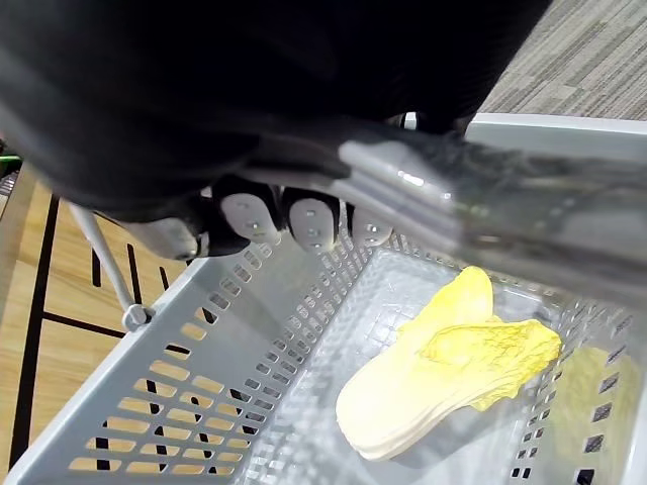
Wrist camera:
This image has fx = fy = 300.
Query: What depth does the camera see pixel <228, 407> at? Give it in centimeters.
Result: 25.5 centimeters
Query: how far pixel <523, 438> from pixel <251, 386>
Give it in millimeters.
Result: 216 millimeters
